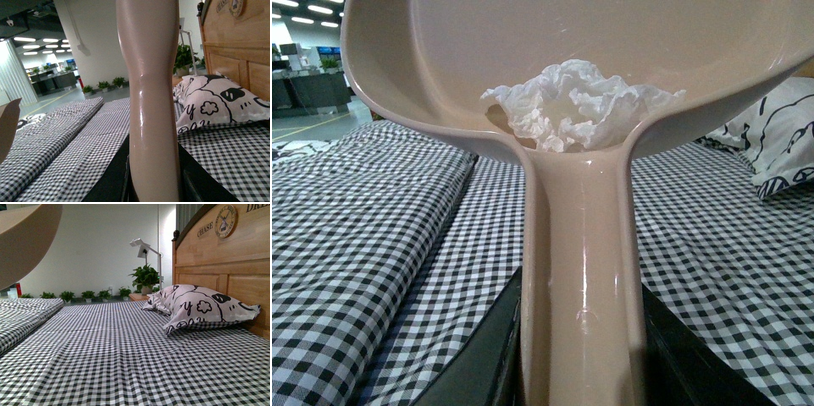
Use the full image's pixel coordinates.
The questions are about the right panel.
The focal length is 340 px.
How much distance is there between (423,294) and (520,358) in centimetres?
47.3

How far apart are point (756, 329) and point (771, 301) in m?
0.061

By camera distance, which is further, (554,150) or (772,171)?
(772,171)

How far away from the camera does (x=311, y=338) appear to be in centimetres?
33.4

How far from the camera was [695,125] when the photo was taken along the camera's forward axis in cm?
9.8

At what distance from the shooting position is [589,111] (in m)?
0.138

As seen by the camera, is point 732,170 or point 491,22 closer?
point 491,22

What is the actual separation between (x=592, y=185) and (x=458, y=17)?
0.521 feet

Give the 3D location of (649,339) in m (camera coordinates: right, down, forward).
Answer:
(0.024, 0.029, 0.074)

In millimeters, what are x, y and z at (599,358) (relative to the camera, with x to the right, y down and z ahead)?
(13, 34, 75)

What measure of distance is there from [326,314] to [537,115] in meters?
0.352

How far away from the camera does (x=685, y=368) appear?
0.065 meters

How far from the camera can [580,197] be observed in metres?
0.096

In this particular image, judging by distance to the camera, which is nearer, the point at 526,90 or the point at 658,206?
the point at 526,90

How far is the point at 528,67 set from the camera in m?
0.181

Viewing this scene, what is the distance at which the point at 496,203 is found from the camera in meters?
0.788

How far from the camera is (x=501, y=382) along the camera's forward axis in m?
0.064
